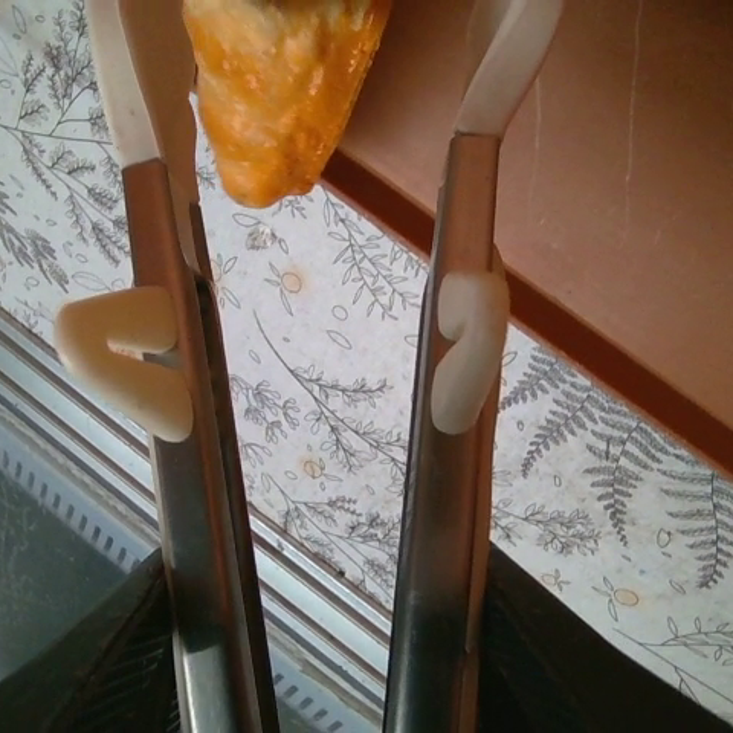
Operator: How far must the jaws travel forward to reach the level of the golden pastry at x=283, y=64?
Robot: 0.074 meters
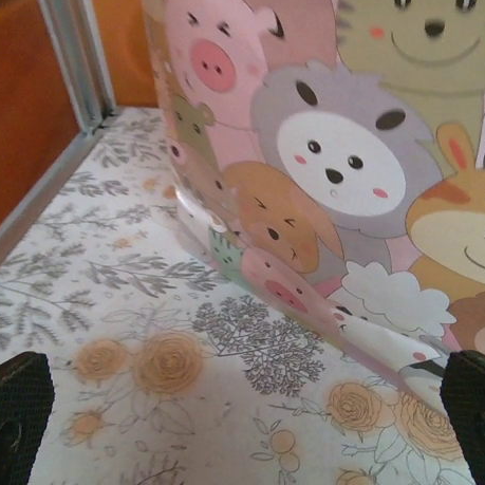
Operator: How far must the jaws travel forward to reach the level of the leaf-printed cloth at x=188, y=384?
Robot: 0.096 meters
